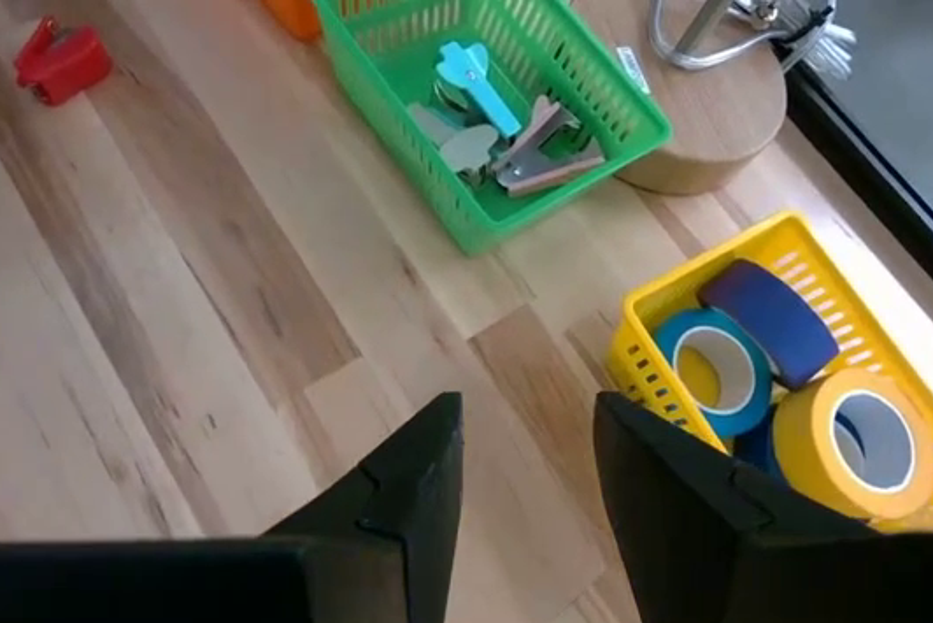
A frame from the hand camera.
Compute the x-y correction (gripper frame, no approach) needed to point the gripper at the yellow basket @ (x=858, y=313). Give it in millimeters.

It's 159 mm to the right and 33 mm down in the gripper's frame.

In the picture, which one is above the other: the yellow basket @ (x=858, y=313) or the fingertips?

The yellow basket @ (x=858, y=313) appears above the fingertips in the picture.

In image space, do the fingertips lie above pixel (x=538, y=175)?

No.

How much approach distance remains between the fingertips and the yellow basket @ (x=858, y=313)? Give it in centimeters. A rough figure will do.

14 cm forward.

